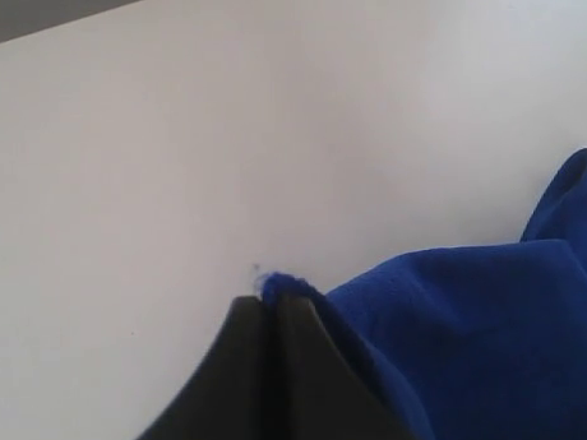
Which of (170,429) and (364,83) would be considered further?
(364,83)

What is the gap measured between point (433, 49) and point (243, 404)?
0.438 meters

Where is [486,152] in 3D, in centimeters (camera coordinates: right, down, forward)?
(13.2, -4.7, 43.5)

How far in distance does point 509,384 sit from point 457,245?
95 millimetres

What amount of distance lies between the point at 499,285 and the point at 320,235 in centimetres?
10.9

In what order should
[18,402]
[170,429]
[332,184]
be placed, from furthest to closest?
[332,184] → [18,402] → [170,429]

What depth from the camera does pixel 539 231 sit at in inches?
15.11

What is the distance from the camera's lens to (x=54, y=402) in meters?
0.348

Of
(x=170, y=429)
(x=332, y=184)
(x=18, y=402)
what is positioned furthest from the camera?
(x=332, y=184)

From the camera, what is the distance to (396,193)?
0.416 metres

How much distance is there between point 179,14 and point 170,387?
0.283 meters

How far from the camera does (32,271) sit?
378 mm

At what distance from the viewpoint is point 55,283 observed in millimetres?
375

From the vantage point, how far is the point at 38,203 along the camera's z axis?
398mm

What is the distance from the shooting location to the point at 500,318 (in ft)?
1.112

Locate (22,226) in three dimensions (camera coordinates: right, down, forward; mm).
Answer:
(-170, 4, 390)

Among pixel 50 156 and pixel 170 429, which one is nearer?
pixel 170 429

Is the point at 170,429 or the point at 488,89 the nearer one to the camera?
the point at 170,429

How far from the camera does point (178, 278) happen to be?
38.1 cm

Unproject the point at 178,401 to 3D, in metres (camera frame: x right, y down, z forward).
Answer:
(-0.015, 0.023, 0.083)

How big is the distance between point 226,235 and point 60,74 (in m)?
0.178

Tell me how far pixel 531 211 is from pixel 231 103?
0.697 feet

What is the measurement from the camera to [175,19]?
1.559 ft
